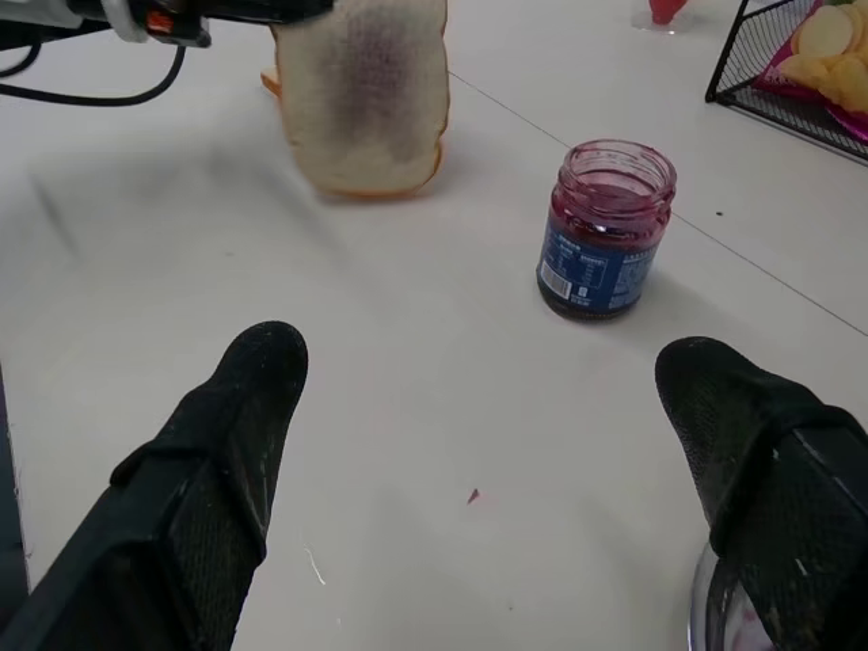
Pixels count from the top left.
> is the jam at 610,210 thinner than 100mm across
Yes
